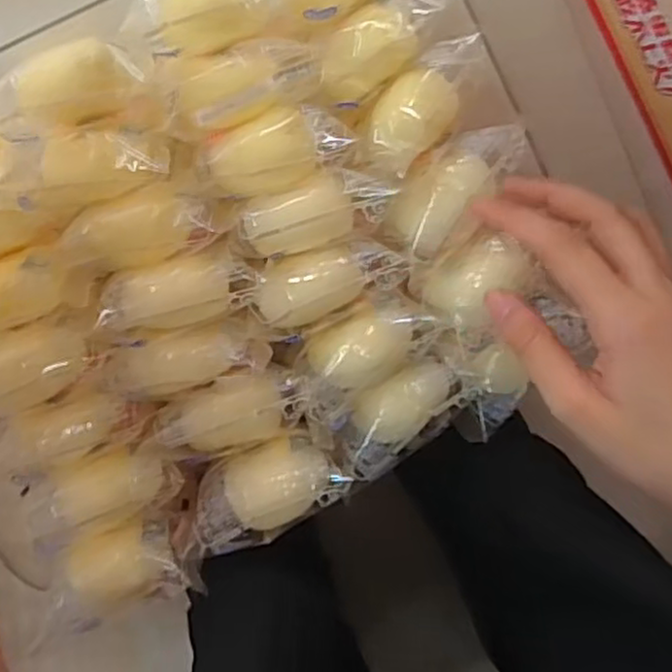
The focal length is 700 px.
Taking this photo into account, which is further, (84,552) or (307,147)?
(84,552)

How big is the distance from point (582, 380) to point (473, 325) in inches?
2.98

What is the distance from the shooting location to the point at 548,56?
51.3cm

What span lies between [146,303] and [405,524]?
1.061ft

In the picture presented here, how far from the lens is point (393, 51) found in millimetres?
347

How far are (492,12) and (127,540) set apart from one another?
1.433 feet

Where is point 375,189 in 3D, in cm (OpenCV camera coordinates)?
(1.8, -7.5, 34.6)

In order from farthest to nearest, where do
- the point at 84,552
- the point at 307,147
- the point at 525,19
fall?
1. the point at 525,19
2. the point at 84,552
3. the point at 307,147

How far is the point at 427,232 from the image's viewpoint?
36.8 centimetres

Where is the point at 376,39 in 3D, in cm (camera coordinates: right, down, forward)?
(1.9, -15.1, 34.1)

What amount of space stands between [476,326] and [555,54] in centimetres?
26.2

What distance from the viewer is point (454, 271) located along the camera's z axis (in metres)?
0.39

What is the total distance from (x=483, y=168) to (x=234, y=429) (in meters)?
0.18

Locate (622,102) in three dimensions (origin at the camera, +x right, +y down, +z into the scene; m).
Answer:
(0.200, -0.169, 0.507)

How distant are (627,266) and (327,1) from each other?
0.19 metres

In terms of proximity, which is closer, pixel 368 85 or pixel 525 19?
pixel 368 85

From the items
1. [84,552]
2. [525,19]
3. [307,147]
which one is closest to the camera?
[307,147]

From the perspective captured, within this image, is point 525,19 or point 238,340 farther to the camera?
point 525,19

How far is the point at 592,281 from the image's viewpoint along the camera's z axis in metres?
0.29

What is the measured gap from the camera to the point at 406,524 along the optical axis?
57.7 centimetres

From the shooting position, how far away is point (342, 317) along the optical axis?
376 millimetres

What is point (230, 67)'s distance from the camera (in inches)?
13.01

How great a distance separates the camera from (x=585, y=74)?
0.51m
